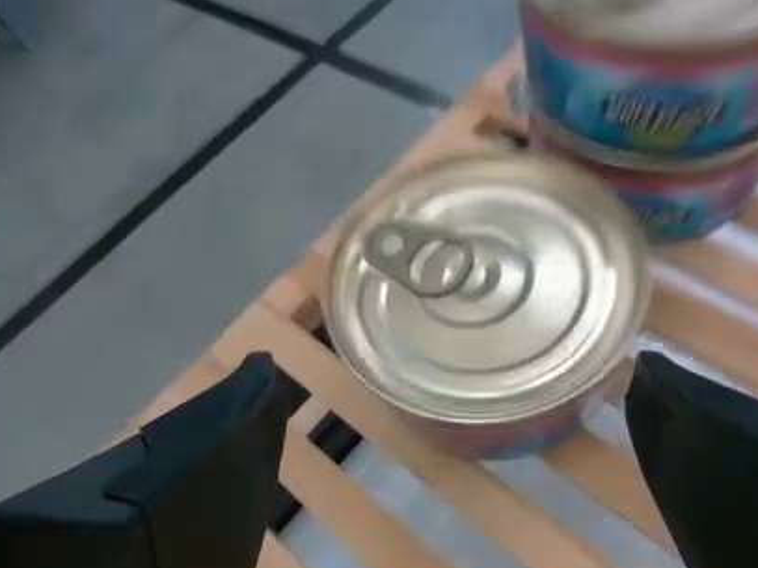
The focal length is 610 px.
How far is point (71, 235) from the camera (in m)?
1.68
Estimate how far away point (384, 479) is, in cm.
18.4
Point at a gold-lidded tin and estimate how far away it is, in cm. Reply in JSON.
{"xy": [487, 300], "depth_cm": 14.5}
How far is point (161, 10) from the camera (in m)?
2.29
